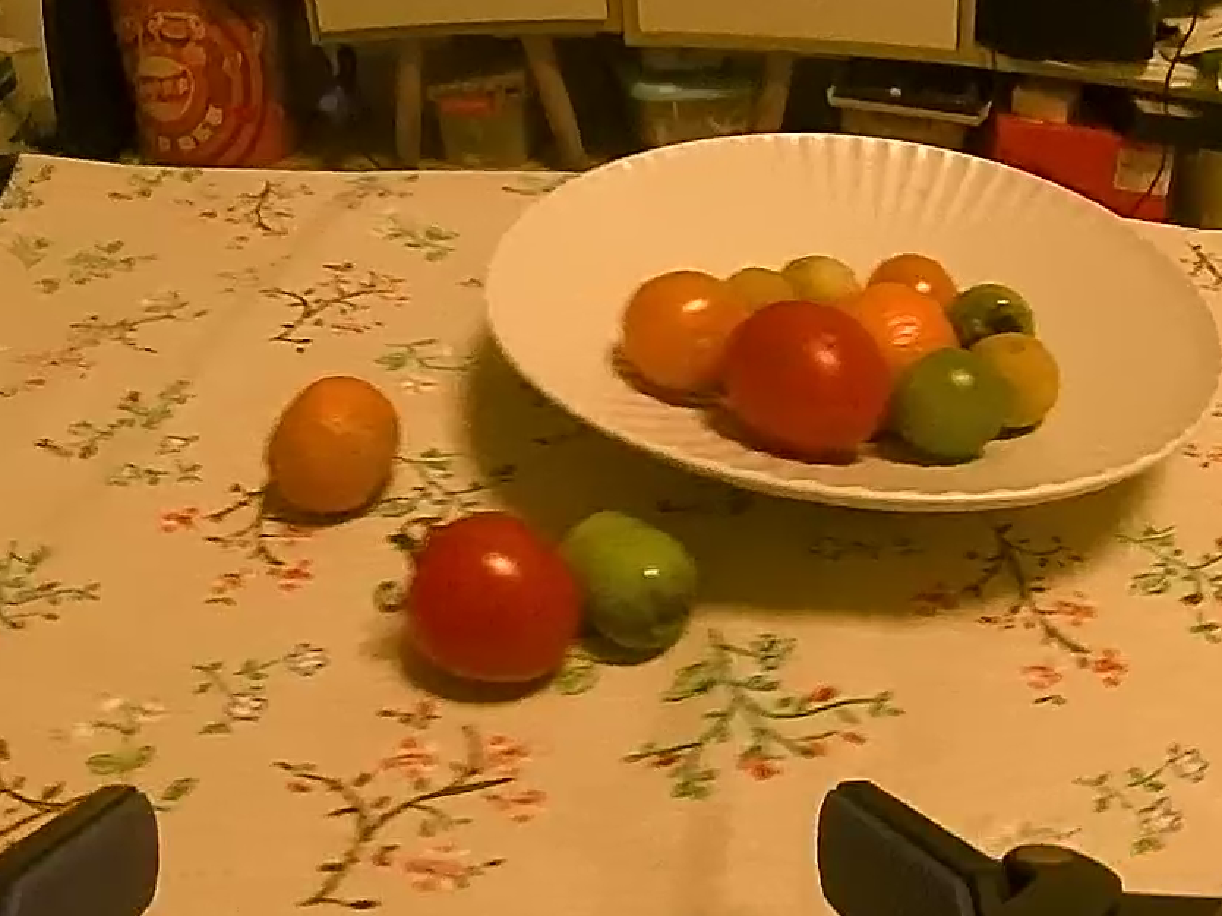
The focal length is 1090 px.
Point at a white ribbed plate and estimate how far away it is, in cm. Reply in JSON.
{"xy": [1123, 264], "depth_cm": 28.8}
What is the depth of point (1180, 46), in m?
0.918
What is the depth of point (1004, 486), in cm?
21.9
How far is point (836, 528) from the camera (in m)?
0.261
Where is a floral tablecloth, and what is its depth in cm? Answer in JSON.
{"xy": [205, 719], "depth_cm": 24.2}
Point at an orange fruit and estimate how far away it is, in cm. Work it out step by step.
Pixel: (332, 444)
Edges: (332, 375), (332, 523)
Span in the image = 523 - 375 = 148 px
Physical span ≈ 3.9 cm
Depth = focal length · physical span / span in the image = 1090 · 3.9 / 148 = 28.7 cm
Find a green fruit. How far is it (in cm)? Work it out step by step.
Pixel: (634, 575)
Edges: (613, 511), (659, 651)
Span in the image = √((659 - 613)² + (651 - 511)²) = 147 px
Physical span ≈ 3.3 cm
Depth = focal length · physical span / span in the image = 1090 · 3.3 / 147 = 24.5 cm
